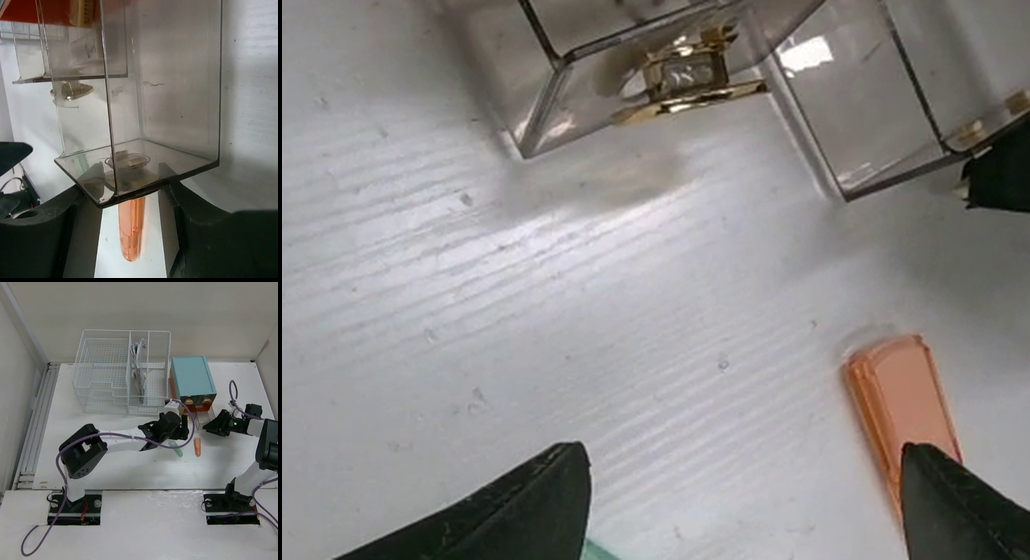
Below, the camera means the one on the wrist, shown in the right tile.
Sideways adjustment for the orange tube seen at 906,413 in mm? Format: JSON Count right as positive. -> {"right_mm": 48}
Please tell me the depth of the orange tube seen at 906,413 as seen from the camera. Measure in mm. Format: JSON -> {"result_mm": 239}
